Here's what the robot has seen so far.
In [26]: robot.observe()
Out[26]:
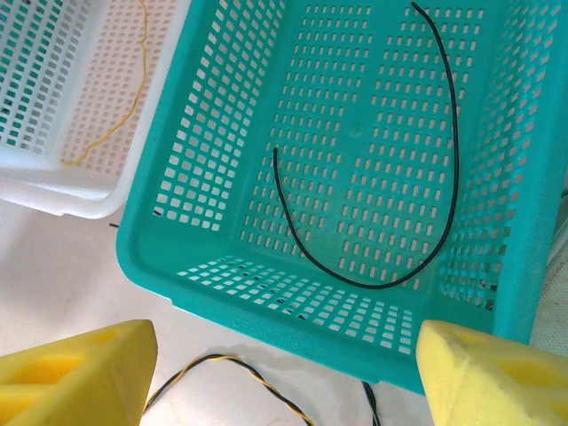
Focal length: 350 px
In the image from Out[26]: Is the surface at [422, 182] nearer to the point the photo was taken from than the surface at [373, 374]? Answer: no
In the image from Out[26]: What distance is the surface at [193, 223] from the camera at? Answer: 11.9 in
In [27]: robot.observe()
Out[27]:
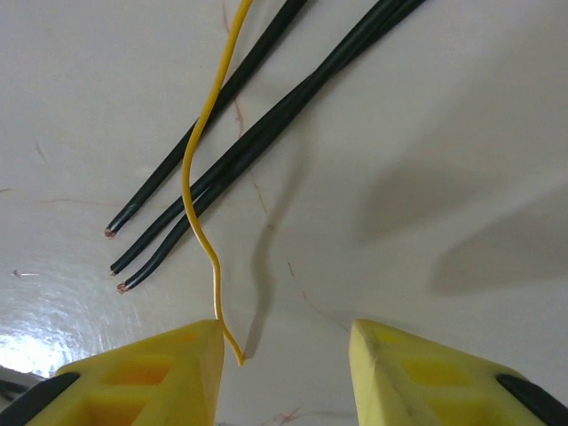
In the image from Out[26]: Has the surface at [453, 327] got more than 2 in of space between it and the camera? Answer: yes
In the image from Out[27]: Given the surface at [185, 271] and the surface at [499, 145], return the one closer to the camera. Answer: the surface at [499, 145]
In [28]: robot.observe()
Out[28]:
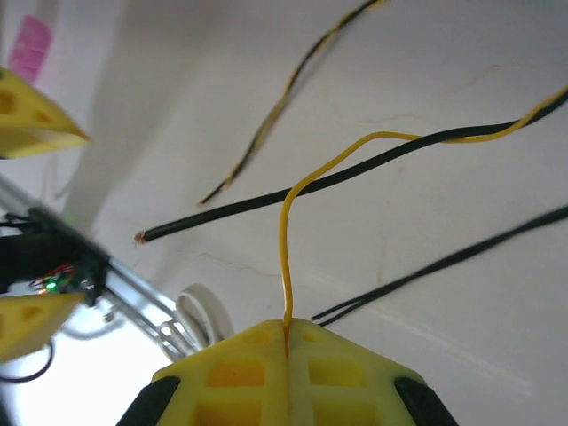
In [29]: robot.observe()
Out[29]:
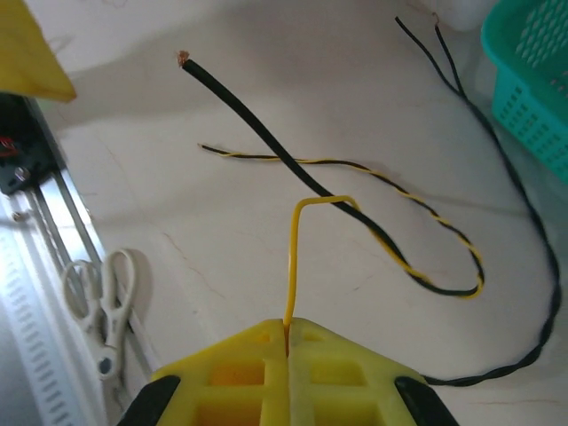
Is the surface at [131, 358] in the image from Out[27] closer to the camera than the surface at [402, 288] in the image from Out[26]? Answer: yes
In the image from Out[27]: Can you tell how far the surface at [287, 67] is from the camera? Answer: 3.0 in
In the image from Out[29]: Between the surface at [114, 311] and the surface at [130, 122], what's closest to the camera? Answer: the surface at [114, 311]
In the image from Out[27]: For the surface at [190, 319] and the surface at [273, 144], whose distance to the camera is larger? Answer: the surface at [190, 319]
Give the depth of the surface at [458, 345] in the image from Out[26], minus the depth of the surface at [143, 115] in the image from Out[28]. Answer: -11.7 in
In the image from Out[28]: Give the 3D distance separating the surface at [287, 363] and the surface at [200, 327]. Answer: 11.7 in
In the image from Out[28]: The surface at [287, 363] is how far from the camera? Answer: 2.7 in
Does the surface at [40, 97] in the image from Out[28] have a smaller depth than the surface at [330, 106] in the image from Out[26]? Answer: yes
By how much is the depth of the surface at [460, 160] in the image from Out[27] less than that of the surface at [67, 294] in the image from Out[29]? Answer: 11.1 in
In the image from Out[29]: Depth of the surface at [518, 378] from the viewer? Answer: 10.7 in
